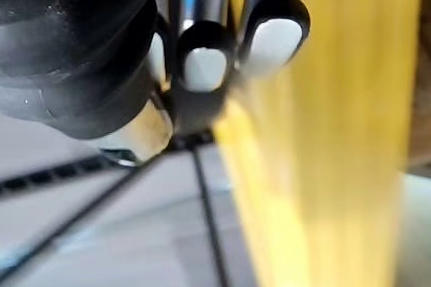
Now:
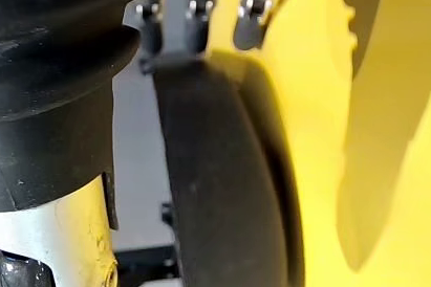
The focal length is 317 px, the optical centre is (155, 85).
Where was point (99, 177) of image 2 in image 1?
on the gripper
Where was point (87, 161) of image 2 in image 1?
on the gripper
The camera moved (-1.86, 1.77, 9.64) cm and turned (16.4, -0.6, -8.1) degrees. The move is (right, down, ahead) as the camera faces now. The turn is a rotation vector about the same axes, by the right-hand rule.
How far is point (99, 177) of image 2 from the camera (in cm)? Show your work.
Match in image 1: it moves with the camera, so can't triangulate
Depth by eye ≈ 8.4 cm
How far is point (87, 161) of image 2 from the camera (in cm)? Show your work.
Match in image 1: it moves with the camera, so can't triangulate
Depth by eye ≈ 7.9 cm
